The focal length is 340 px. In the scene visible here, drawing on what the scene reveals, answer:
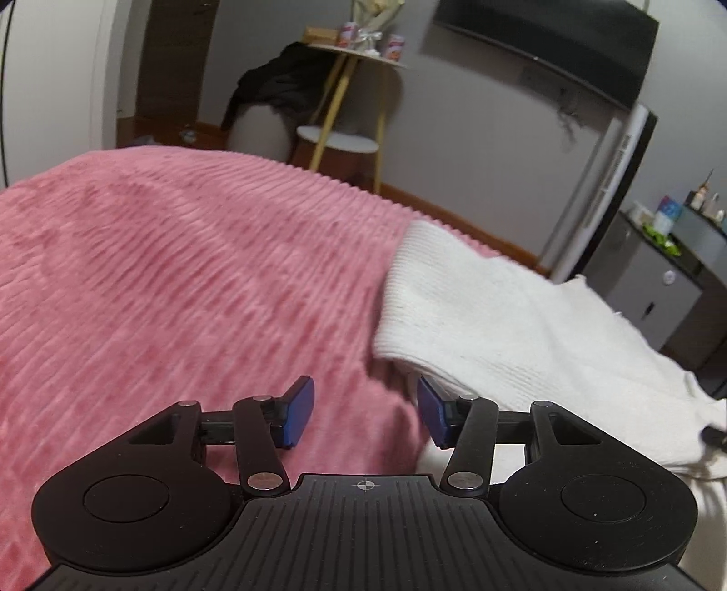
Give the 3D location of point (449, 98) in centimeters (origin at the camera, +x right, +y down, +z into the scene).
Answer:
(39.7, -95.6, 136.6)

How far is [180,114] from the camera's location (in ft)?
6.275

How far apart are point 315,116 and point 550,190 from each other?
1.172 metres

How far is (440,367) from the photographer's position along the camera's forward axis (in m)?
0.170

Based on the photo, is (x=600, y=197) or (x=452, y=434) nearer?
(x=452, y=434)

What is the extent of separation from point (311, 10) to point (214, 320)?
76.16 inches

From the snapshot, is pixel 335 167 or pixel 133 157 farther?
pixel 335 167

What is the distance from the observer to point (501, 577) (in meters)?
0.036

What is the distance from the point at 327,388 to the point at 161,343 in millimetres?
101

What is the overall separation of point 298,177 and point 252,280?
19.3 centimetres

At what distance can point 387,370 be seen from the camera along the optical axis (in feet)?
0.661

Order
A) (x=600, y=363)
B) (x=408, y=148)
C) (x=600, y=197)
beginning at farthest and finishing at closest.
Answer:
(x=408, y=148), (x=600, y=197), (x=600, y=363)

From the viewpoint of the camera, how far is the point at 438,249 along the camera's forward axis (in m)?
0.240

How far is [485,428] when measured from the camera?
8.4 centimetres

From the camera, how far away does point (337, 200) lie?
34.5 centimetres

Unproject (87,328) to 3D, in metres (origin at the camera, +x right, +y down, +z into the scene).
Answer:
(-0.172, 0.017, 0.158)

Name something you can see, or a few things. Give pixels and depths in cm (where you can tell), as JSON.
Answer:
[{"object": "sweater", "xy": [500, 318]}, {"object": "pink ribbed bedspread", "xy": [159, 272], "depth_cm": 20.5}, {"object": "wall TV", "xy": [545, 41], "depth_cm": 95.1}]

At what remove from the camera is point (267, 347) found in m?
0.192
